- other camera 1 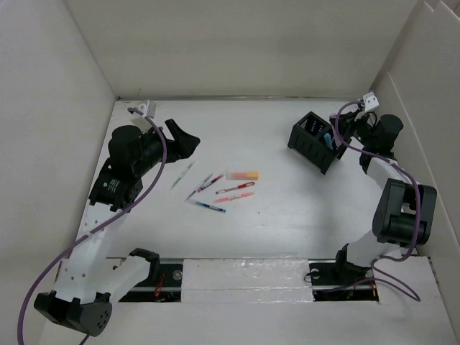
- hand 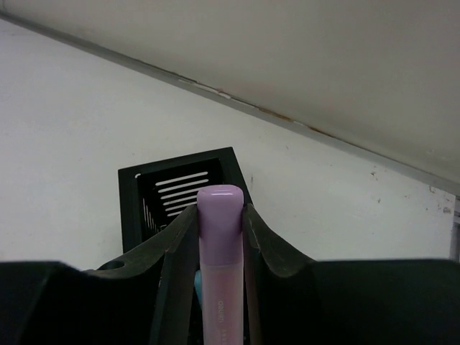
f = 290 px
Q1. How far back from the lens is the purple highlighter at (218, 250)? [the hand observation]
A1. 14.6 centimeters.

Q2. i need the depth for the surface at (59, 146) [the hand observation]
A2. 43.6 centimeters.

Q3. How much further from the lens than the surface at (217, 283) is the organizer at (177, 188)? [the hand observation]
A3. 12.8 centimeters.

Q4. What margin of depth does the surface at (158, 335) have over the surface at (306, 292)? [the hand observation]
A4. 3.2 centimeters.

